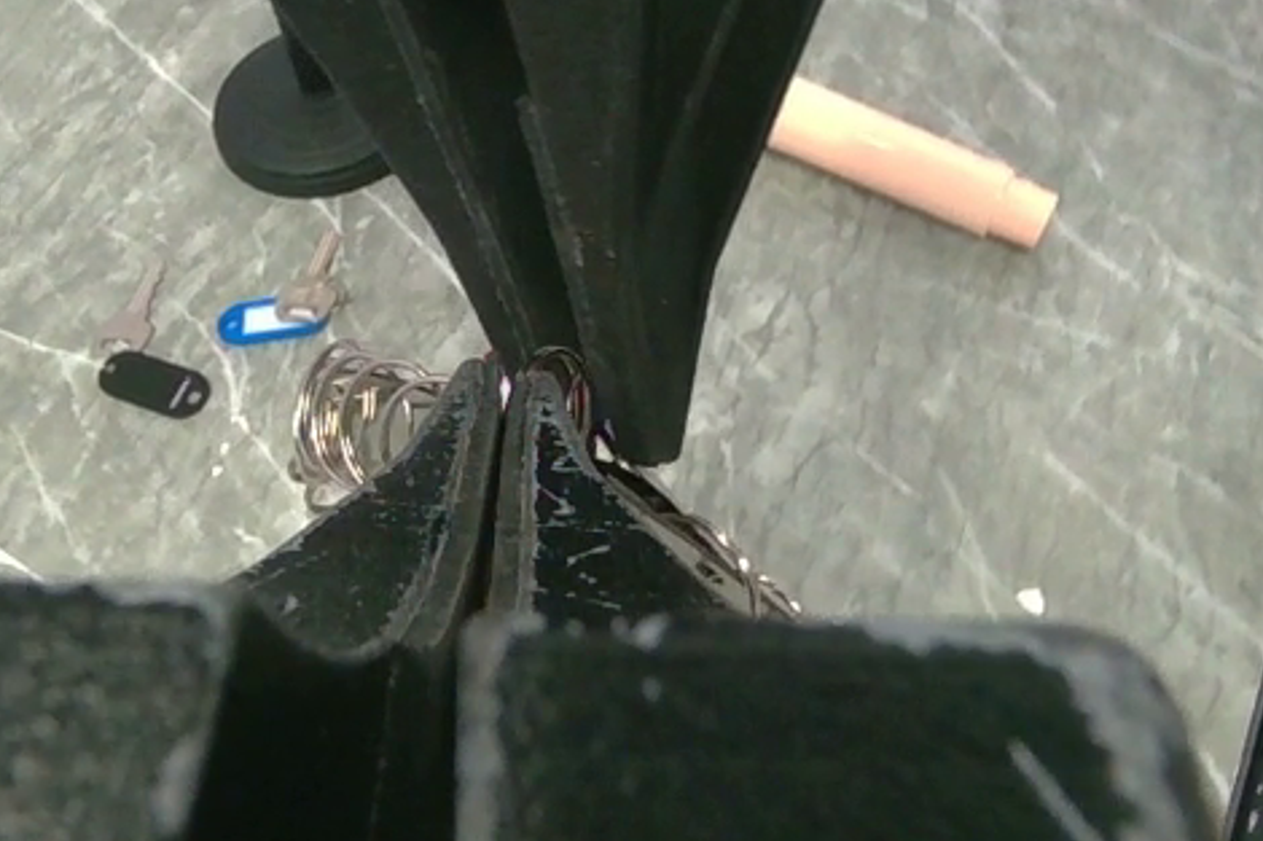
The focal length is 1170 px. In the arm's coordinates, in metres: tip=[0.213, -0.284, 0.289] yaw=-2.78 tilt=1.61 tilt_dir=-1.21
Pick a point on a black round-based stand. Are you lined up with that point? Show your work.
Black round-based stand: pixel (299, 151)
Where the gripper would land if it went straight down: below the image
Gap right in the image ≈ -0.141 m
Gap up in the image ≈ 0.308 m
Image right, in the arm's axes = (cos(yaw), sin(yaw)) = (cos(-2.78), sin(-2.78)) = (-0.935, -0.354)
Image up, in the arm's axes = (-sin(yaw), cos(yaw)) = (0.354, -0.935)
Move = gap right × image right + gap up × image up = -0.141 × (-0.935, -0.354) + 0.308 × (0.354, -0.935) = (0.241, -0.238) m
New position = tip + move = (0.213, -0.284) + (0.241, -0.238) = (0.454, -0.522) m
Distance to move = √(0.241² + (-0.238)²) = 0.339 m
Lined up (within 0.02 m)? 0.339 ≥ 0.02, so no
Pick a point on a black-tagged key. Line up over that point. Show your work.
Black-tagged key: pixel (141, 380)
Where the gripper would land if it went straight down: below the image
Gap right in the image ≈ -0.194 m
Gap up in the image ≈ 0.192 m
Image right, in the arm's axes = (cos(yaw), sin(yaw)) = (cos(-2.78), sin(-2.78)) = (-0.935, -0.354)
Image up, in the arm's axes = (-sin(yaw), cos(yaw)) = (0.354, -0.935)
Move = gap right × image right + gap up × image up = -0.194 × (-0.935, -0.354) + 0.192 × (0.354, -0.935) = (0.249, -0.111) m
New position = tip + move = (0.213, -0.284) + (0.249, -0.111) = (0.462, -0.395) m
Distance to move = √(0.249² + (-0.111)²) = 0.273 m
Already lined up (within 0.02 m)? 0.273 ≥ 0.02, so no
